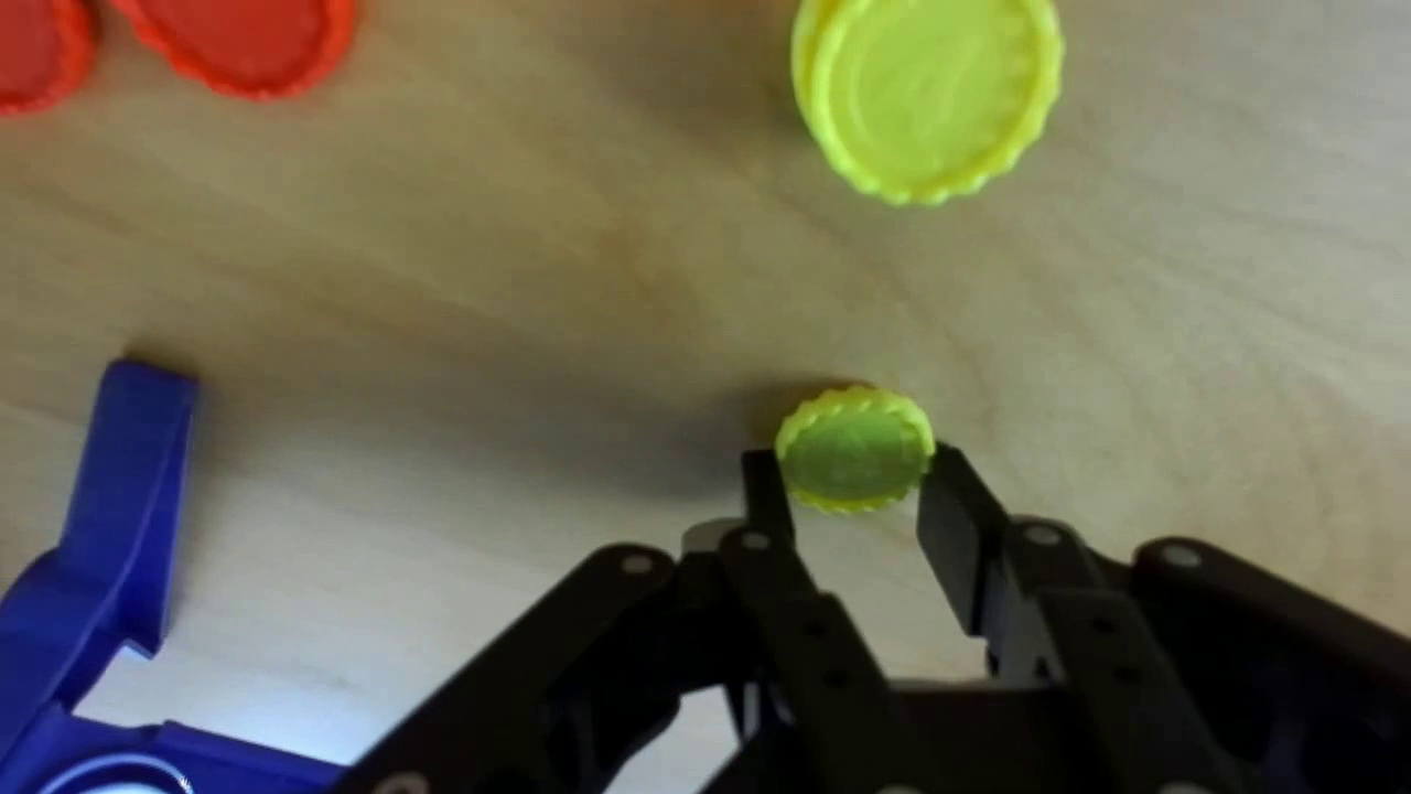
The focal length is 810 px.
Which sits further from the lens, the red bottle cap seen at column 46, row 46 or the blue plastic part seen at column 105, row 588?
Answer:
the blue plastic part
